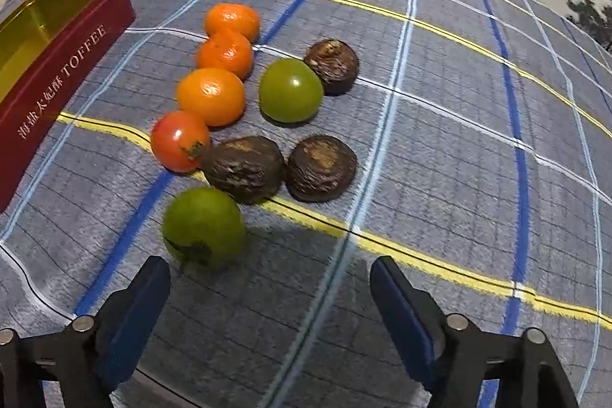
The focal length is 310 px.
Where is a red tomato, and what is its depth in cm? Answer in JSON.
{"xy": [179, 140], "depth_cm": 14.6}
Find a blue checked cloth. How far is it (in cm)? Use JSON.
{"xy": [447, 139], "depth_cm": 17.0}
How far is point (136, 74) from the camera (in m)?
0.213
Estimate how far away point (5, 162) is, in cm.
15.4
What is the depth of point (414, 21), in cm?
23.7
